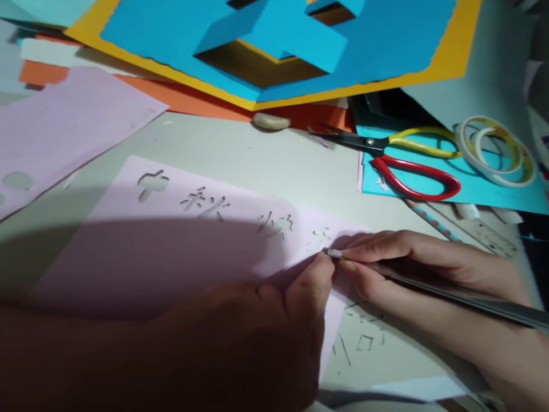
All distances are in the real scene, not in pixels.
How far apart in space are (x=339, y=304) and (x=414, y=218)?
0.427 ft

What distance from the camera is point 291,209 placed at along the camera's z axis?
154 mm

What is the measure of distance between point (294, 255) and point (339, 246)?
4.2 cm

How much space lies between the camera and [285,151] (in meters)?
0.168

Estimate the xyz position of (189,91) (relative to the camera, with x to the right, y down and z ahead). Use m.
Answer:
(-0.078, -0.140, 0.166)

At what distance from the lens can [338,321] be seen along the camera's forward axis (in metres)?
0.140

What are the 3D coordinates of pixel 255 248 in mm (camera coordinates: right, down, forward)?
(-15, 45, 143)

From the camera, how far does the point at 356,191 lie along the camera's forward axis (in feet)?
0.561

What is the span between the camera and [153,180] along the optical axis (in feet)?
0.472

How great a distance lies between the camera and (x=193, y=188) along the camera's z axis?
143 millimetres

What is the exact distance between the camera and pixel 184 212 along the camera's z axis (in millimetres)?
140

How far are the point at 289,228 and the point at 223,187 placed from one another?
7.2cm

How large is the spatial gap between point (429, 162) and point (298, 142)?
0.457 feet

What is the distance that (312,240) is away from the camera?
0.501 feet

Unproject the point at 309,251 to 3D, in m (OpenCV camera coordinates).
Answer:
(0.030, 0.051, 0.150)

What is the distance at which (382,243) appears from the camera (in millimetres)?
114

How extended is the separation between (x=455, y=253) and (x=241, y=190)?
14.8cm
